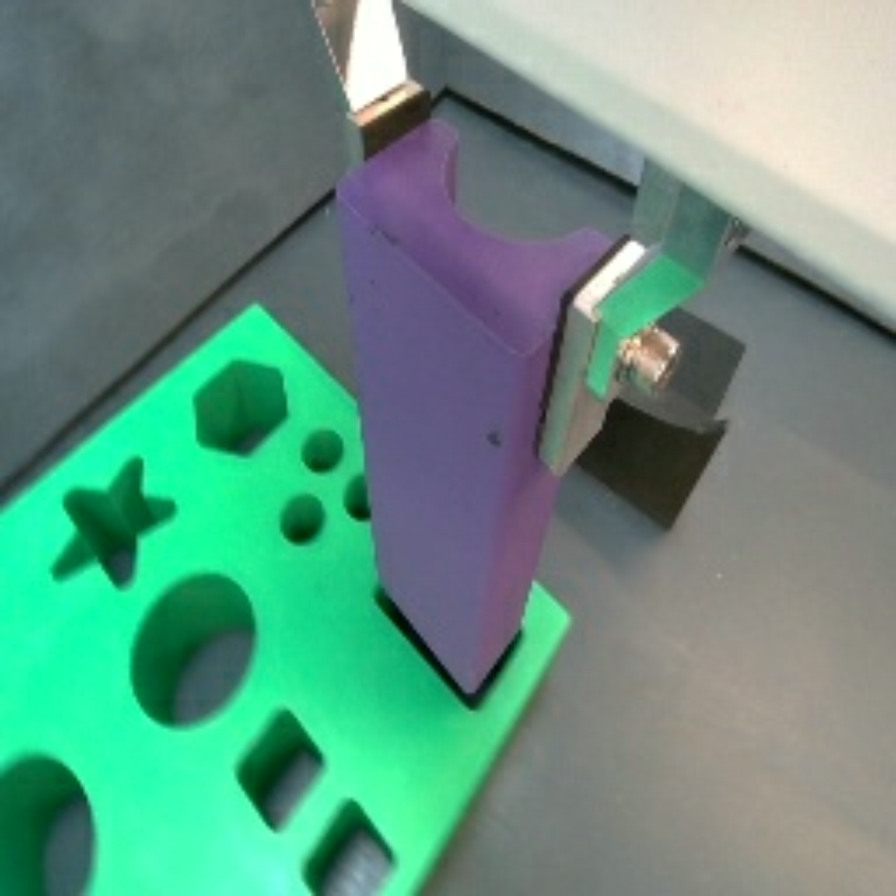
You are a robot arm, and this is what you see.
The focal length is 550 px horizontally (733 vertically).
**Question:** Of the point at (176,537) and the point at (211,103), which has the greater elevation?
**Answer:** point at (211,103)

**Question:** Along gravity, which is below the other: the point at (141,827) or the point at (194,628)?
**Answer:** point at (194,628)

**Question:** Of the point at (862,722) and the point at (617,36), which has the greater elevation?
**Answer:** point at (617,36)

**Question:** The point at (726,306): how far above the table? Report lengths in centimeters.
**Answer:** 0.0

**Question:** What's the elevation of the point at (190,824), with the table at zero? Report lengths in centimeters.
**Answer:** 4.9

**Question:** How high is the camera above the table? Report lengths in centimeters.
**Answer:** 28.3

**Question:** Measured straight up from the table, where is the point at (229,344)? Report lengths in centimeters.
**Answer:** 4.9

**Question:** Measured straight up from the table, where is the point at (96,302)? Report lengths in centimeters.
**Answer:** 3.4

